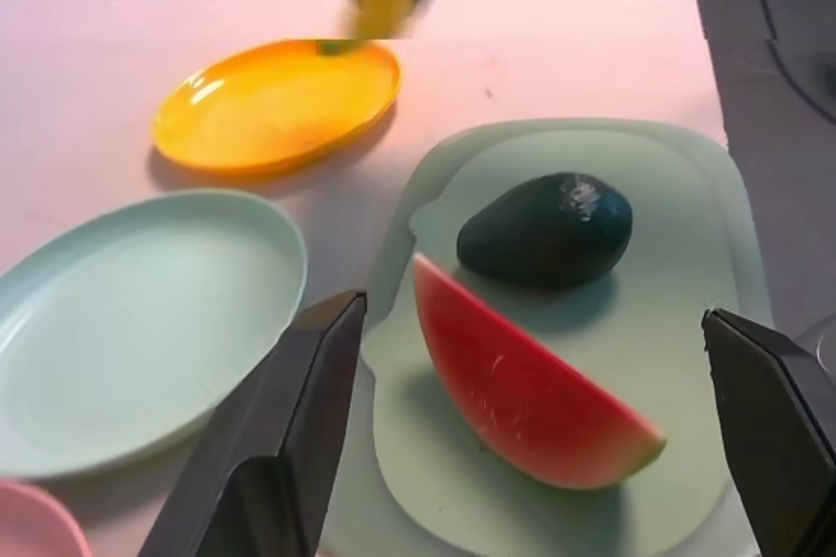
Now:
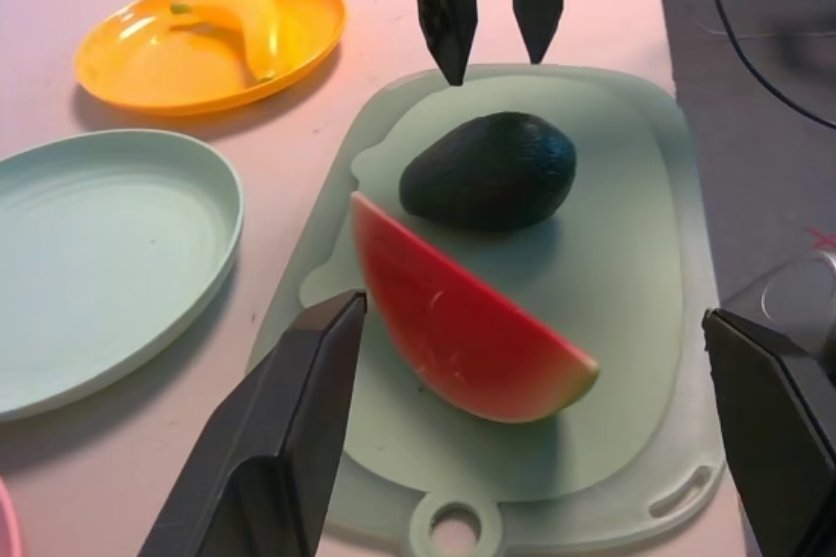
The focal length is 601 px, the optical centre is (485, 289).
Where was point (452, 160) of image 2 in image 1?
[509, 219]
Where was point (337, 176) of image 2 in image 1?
[396, 232]
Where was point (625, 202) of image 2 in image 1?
[681, 257]
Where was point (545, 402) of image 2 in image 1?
[609, 470]
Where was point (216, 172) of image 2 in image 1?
[280, 231]
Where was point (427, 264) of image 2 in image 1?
[489, 328]
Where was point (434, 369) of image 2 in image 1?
[495, 431]
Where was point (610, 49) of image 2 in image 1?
[660, 101]
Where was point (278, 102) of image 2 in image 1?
[338, 160]
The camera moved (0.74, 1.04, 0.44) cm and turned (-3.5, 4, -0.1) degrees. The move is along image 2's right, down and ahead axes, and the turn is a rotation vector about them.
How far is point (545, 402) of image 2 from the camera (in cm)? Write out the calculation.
Match in image 1: (609, 470)
Lens distortion: small
Without the rotation = (609, 470) rotated by (3.5, -4, 0.1) degrees = (564, 429)
Parallax in y = 429 - 402 = 27 px
Pixels from centre = 429 - 289 = 140 px
Depth = (focal length * move down - pixels from centre * move ahead) / parallax = (601 * 1.04 - 140 * 0.44) / 27 = (625.04 - 61.6) / 27 = 563.44 / 27 = 20.9 cm
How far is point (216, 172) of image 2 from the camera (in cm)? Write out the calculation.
Match in image 1: (280, 231)
Lens distortion: small
Without the rotation = (280, 231) rotated by (3.5, -4, 0.1) degrees = (230, 191)
Parallax in y = 191 - 172 = 19 px
Pixels from centre = 191 - 289 = -98 px
Depth = (focal length * move down - pixels from centre * move ahead) / parallax = (601 * 1.04 - (-98) * 0.44) / 19 = (625.04 - (-43.12)) / 19 = 668.16 / 19 = 35.2 cm
